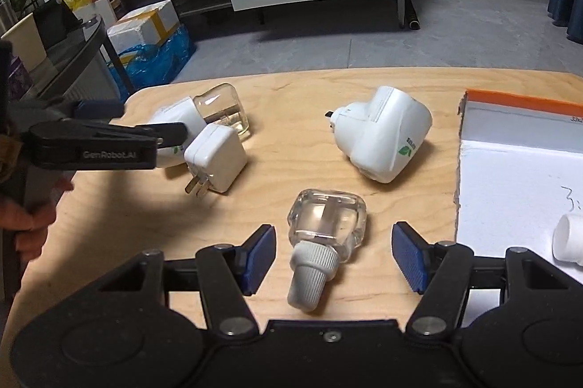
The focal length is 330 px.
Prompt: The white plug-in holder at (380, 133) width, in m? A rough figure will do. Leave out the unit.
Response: 0.05

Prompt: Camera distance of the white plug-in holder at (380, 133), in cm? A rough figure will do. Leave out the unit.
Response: 20

